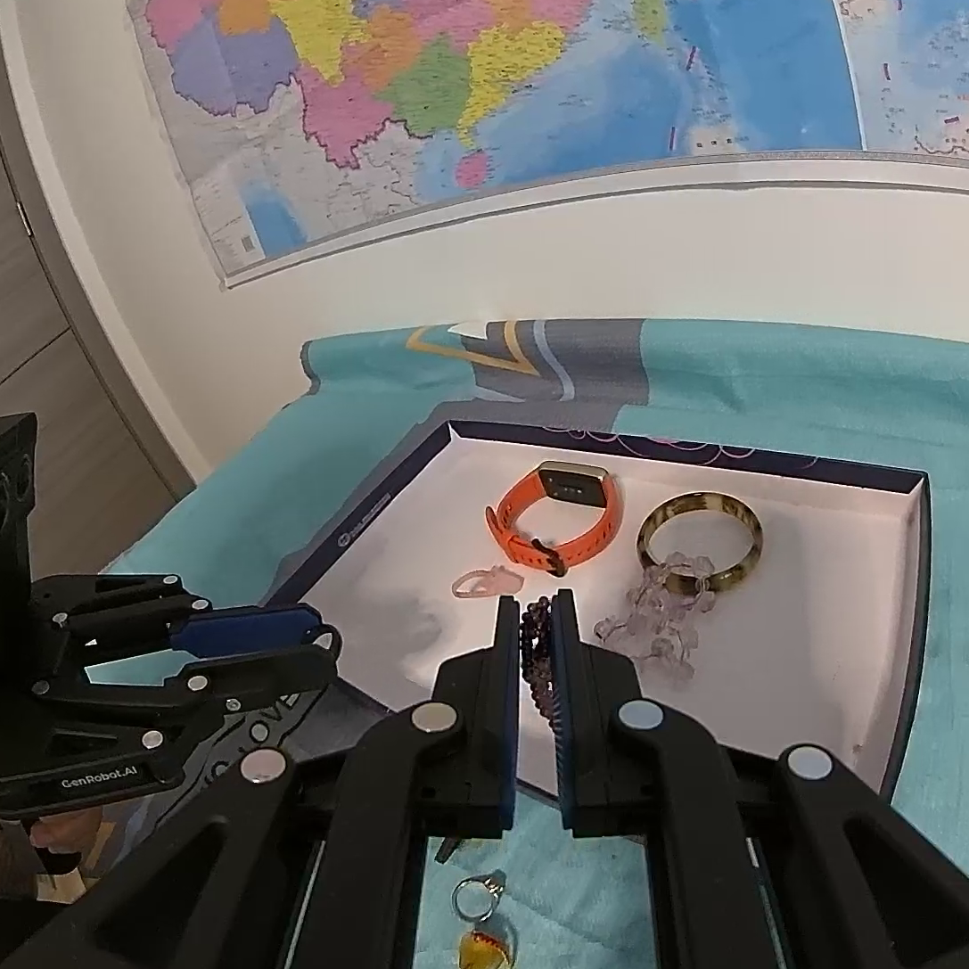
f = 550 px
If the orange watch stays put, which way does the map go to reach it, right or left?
Right.
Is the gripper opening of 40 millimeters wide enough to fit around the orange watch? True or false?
False.
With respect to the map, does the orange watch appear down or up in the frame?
Down.
